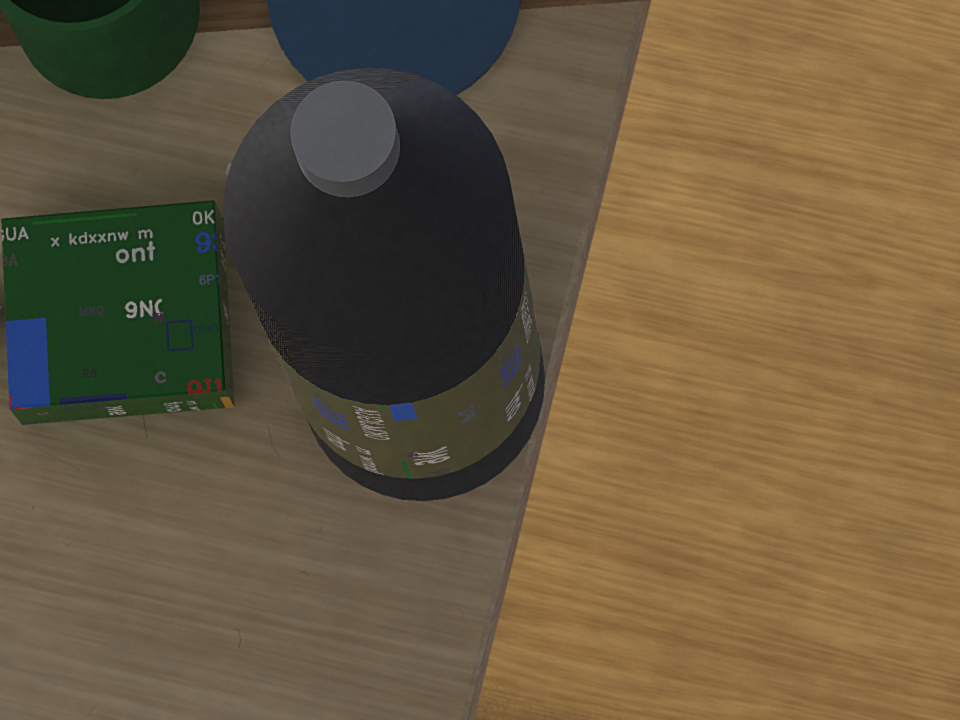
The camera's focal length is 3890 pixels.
The box at pixel (117, 313) is it farther from camera than the spot at pixel (655, 171)?
Answer:
nope
How far does the bottle at pixel (390, 279) lie from the point of view of this shot?
Answer:
115 centimetres
In the actual world, the box at pixel (117, 313) is how far from the bottle at pixel (390, 279)?
Answer:
26 centimetres
